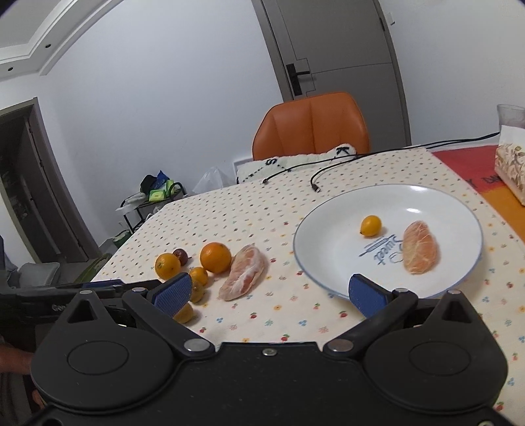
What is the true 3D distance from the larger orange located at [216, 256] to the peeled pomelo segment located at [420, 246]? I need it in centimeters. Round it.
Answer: 24
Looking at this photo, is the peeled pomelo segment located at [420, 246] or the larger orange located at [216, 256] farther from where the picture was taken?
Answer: larger orange
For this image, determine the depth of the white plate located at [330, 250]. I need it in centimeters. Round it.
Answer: 28
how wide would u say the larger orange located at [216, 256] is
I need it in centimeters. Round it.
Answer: 4
